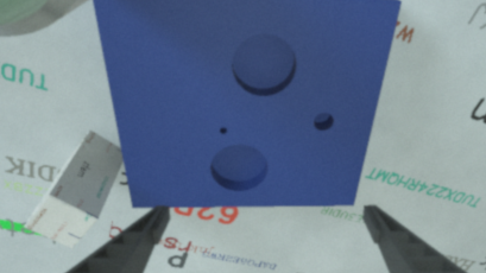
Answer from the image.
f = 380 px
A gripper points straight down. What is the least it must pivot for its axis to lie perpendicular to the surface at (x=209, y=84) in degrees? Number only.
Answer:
0
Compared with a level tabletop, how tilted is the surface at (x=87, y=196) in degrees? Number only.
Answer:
90
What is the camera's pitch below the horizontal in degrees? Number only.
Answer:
59
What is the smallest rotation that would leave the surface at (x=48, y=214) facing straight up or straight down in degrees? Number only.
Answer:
0
